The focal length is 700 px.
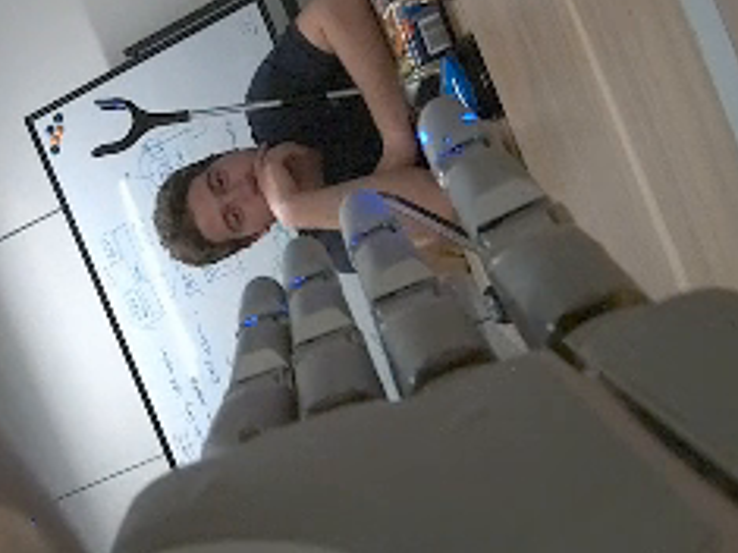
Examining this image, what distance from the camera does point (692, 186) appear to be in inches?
13.45

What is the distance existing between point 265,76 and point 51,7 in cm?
126.7

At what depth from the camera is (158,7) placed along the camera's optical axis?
7.122ft

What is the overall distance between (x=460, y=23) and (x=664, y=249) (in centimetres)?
44.2

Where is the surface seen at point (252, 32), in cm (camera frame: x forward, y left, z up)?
(193.2, 33.7, 64.0)

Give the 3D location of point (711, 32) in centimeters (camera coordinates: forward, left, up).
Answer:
(27.9, -11.4, 8.0)

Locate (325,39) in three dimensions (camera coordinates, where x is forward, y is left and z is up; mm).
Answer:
(1232, 85, 387)

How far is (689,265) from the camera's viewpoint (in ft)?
1.244

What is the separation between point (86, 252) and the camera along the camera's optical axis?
79.83 inches

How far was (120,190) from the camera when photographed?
2005 millimetres

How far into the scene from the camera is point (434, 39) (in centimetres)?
79.0

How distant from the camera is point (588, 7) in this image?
35.4cm

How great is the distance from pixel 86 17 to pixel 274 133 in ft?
3.968

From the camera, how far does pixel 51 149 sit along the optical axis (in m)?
1.967

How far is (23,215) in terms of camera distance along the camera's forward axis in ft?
7.294
